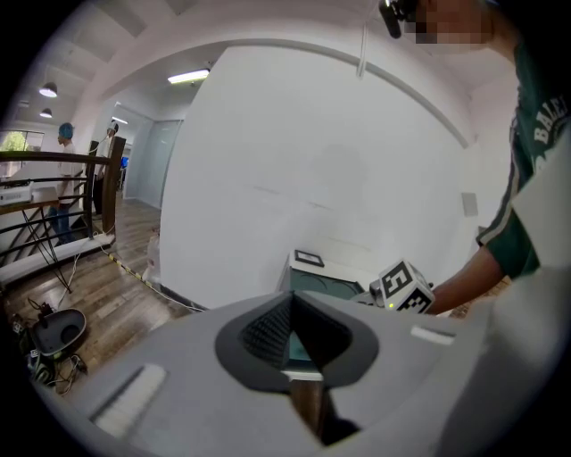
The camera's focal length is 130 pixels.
(1) distance camera pixel x=245, y=109
Tell me briefly.
Solution: I'd say 614 millimetres.
(2) how far away is pixel x=261, y=219 from the camera in this shot
Tell me briefly.
Solution: Roughly 723 millimetres.
(3) Calculate the distance from pixel x=380, y=287 to pixel x=261, y=219. Tell me briefly.
Solution: Roughly 622 millimetres in a straight line.
(4) What's the depth to pixel x=194, y=162? Tell me briefly.
Solution: About 674 millimetres.
(5) depth from camera for pixel x=314, y=195
Tell me briefly.
Solution: 694 millimetres from the camera.
(6) Which is further off, pixel x=380, y=287 or pixel x=224, y=255? Tell me briefly.
Solution: Pixel x=224, y=255 is the farther one.
(7) Estimate depth: pixel x=260, y=180. Tell me briefly.
Solution: 688 millimetres.
